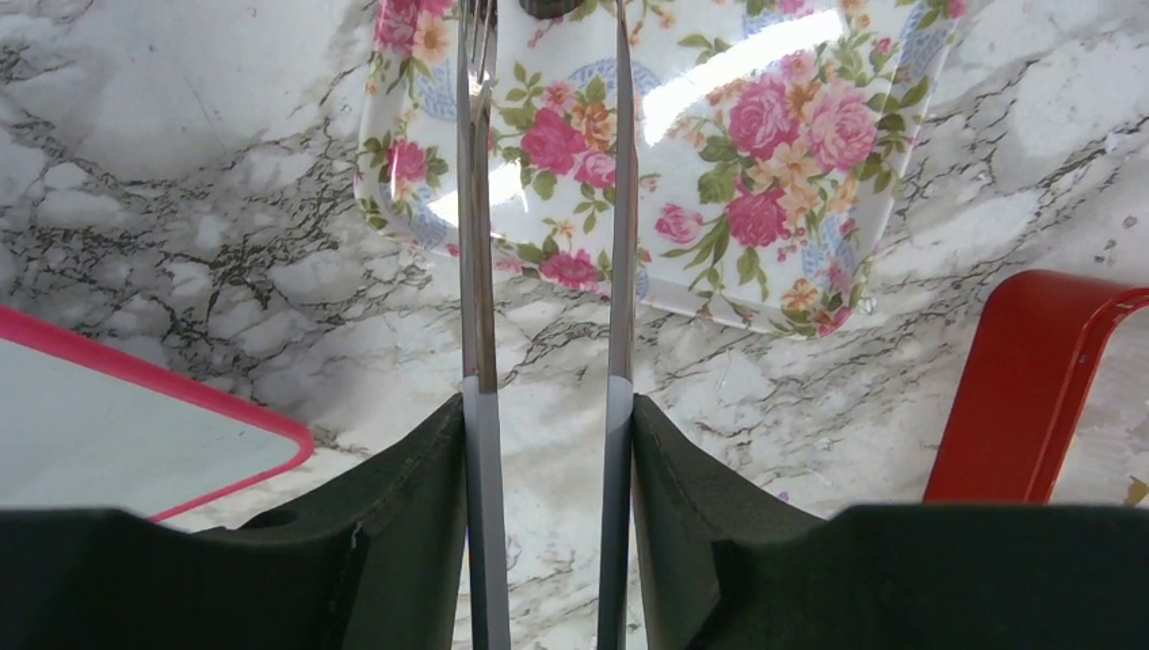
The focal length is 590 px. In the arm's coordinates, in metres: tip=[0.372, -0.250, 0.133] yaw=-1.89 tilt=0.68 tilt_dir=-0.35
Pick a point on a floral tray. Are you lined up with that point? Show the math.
Floral tray: pixel (783, 84)
Where the gripper would land if lowered straight down: (554, 323)
Offset right in the picture: about 0.094 m
Offset up in the picture: about 0.099 m
Picture right, in the arm's axes = (cos(yaw), sin(yaw)) = (cos(-1.89), sin(-1.89)) = (-0.314, -0.949)
Picture up, in the arm's axes = (-sin(yaw), cos(yaw)) = (0.949, -0.314)
Move = offset right * picture right + offset up * picture up = 0.094 * (-0.314, -0.949) + 0.099 * (0.949, -0.314) = (0.064, -0.120) m
Goal = tip + move = (0.372, -0.250) + (0.064, -0.120) = (0.436, -0.370) m
Length of the move = sqrt(0.064^2 + (-0.120)^2) = 0.136 m
Lined up (within 0.02 m)? 0.136 >= 0.02, so no
